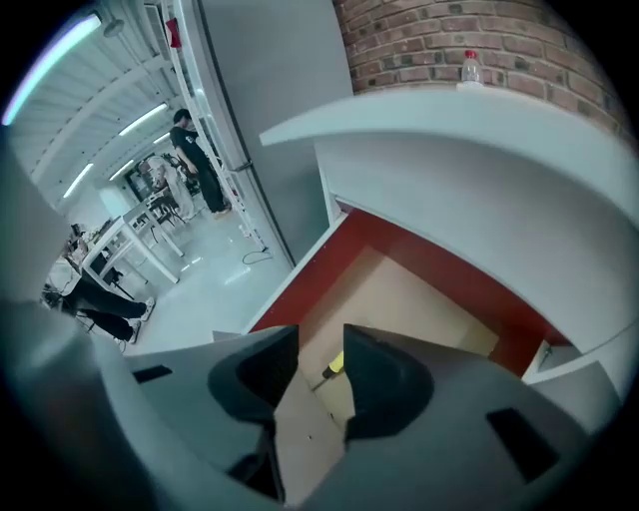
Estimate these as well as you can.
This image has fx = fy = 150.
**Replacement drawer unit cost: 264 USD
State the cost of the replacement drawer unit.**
264 USD

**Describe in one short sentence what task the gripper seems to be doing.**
The gripper seems to be reaching into an open drawer to pick up or put down a tool.

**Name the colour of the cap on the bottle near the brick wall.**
Red

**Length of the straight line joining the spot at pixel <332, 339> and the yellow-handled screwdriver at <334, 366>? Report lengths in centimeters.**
about 5.1 centimetres

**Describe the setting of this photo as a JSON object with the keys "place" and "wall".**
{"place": "indoor workspace", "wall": "brick"}

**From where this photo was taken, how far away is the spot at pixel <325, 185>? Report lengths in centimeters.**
about 20.4 centimetres

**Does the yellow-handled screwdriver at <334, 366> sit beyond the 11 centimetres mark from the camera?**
yes

